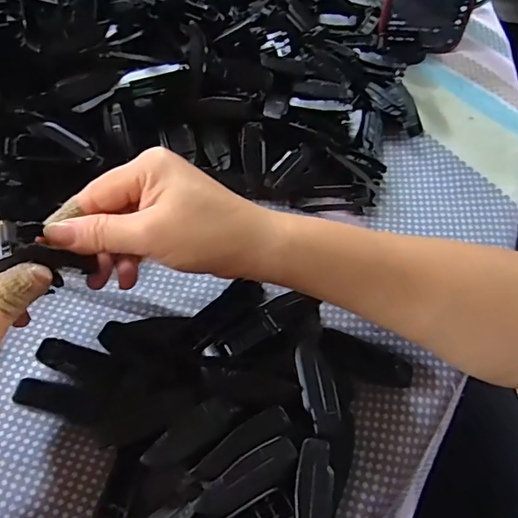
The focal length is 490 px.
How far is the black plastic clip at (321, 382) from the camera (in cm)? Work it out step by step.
Edge pixels: (307, 338), (329, 437)
Real span ≈ 5.5 cm
Apparent span = √((329 − 307)² + (437 − 338)²) = 101 px
Depth = focal length × real span ÷ apparent span = 490 × 5.5 ÷ 101 = 26.7 cm
